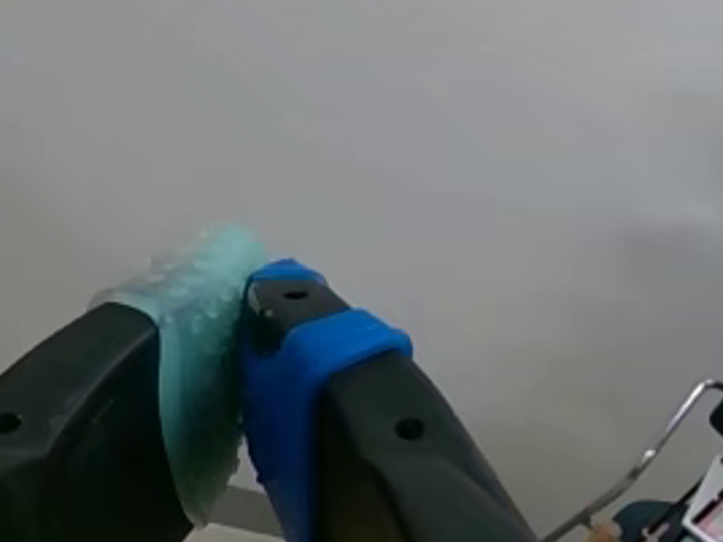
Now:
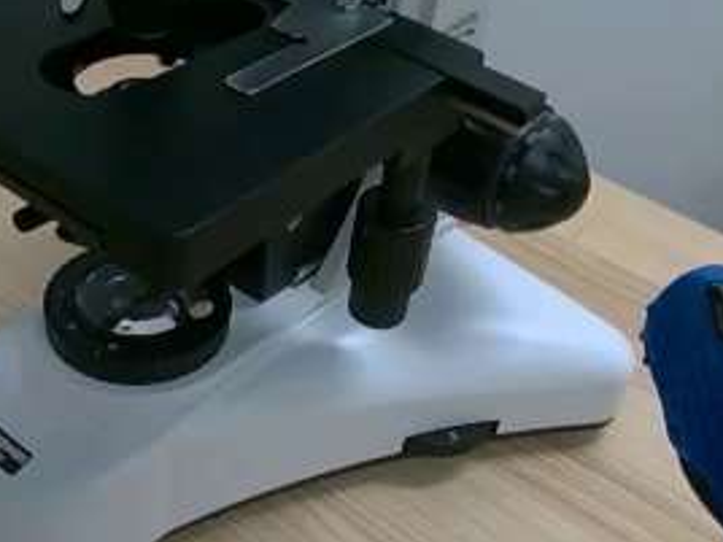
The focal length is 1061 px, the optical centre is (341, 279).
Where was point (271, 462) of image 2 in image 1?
out of view
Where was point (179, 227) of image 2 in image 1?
out of view
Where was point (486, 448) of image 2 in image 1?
out of view
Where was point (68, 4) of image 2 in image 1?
out of view
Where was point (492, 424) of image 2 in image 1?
out of view
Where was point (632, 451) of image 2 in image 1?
out of view
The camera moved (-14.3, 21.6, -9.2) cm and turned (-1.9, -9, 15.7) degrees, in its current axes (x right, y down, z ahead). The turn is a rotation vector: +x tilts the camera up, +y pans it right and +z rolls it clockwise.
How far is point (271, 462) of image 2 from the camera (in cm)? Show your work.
In image 1: out of view, so can't triangulate
Estimated depth ~ 39.5 cm
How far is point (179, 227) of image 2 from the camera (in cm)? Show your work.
In image 1: out of view, so can't triangulate
Estimated depth ~ 24.0 cm
